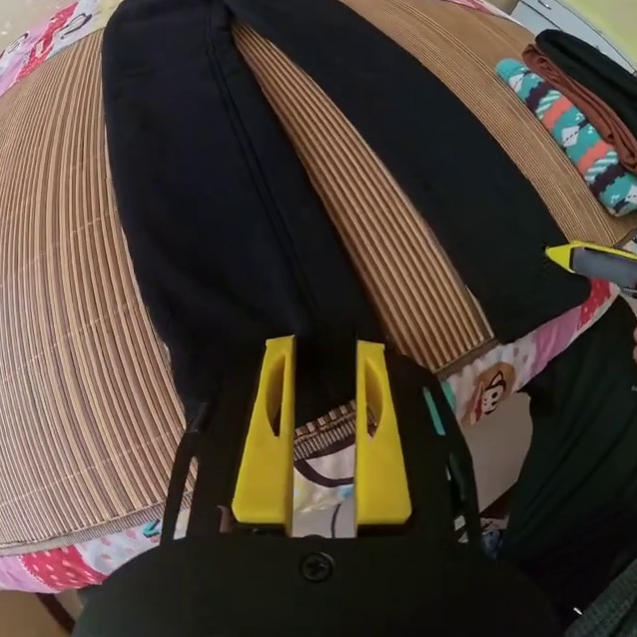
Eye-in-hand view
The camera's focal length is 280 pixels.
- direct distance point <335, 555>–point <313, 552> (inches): 0.2
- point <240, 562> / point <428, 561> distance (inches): 1.5
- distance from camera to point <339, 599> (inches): 1.4
